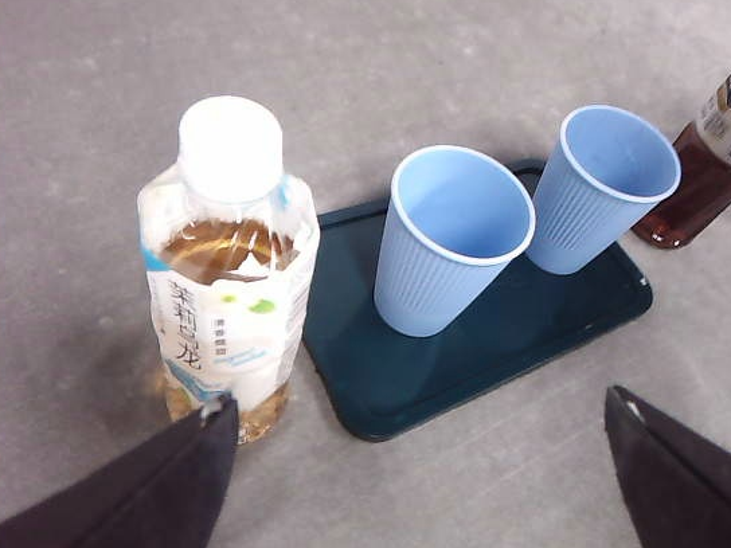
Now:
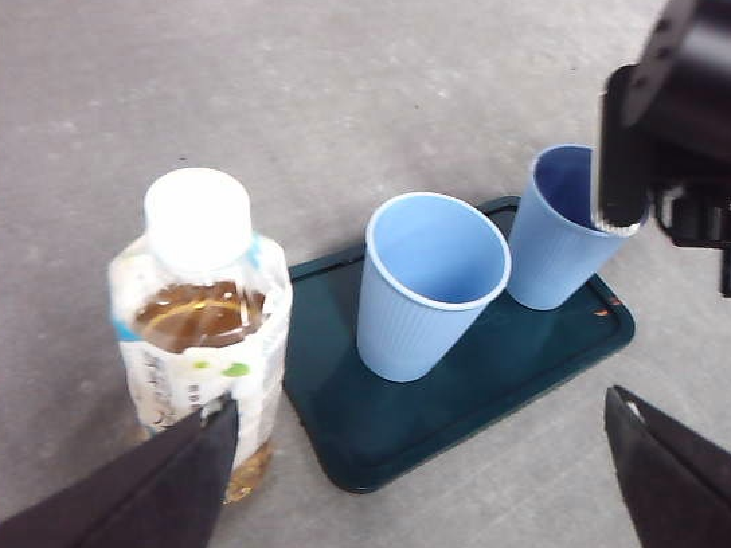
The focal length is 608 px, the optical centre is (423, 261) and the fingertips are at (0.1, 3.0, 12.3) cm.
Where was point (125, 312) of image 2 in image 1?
[154, 241]
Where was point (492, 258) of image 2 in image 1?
[516, 216]
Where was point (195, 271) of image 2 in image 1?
[226, 202]
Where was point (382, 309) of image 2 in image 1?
[403, 261]
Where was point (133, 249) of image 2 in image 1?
[163, 178]
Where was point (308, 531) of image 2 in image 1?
[320, 474]
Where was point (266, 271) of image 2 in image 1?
[296, 210]
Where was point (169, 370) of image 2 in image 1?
[196, 302]
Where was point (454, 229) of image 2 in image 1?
[480, 184]
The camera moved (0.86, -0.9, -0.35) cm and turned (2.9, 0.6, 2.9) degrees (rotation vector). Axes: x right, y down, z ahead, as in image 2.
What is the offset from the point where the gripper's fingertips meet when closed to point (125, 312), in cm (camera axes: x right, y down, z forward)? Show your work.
In image 1: (154, 241)
Lens distortion: small
Corrected for the turn = (154, 241) rotated by (-2.9, -0.6, -2.9) degrees = (146, 286)
Parallax in y = 286 - 312 = -26 px
Pixels from centre = 286 - 261 = 25 px
Depth = (focal length · move down - pixels from centre · move ahead) / parallax = (608 · (-0.9) - 25 · (-0.35)) / (-26) = (-547.2 - (-8.75)) / (-26) = -538.45 / (-26) = 20.7 cm
Right of the camera = (x - centre x) · depth / focal length = (125 - 423) · 20.7 / 608 = -10.1 cm
Down from the camera = (y - centre y) · depth / focal length = (312 - 261) · 20.7 / 608 = 1.7 cm
Offset = (right, down, depth) - fingertips = (-10.1, 1.7, 20.7) - (0.1, 3.0, 12.3) = (-10.2, -1.3, 8.4) cm
If I closed now, would that point be between the fingertips? no
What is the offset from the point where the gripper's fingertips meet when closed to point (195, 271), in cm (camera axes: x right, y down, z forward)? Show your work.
In image 1: (226, 202)
Lens distortion: small
Corrected for the turn = (226, 202) rotated by (-2.9, -0.6, -2.9) degrees = (218, 243)
Parallax in y = 243 - 271 = -28 px
Pixels from centre = 243 - 261 = -18 px
Depth = (focal length · move down - pixels from centre · move ahead) / parallax = (608 · (-0.9) - (-18) · (-0.35)) / (-28) = (-547.2 - 6.3) / (-28) = -553.5 / (-28) = 19.8 cm
Right of the camera = (x - centre x) · depth / focal length = (195 - 423) · 19.8 / 608 = -7.4 cm
Down from the camera = (y - centre y) · depth / focal length = (271 - 261) · 19.8 / 608 = 0.3 cm
Offset = (right, down, depth) - fingertips = (-7.4, 0.3, 19.8) - (0.1, 3.0, 12.3) = (-7.5, -2.7, 7.5) cm
If I closed now, would that point be between the fingertips? no
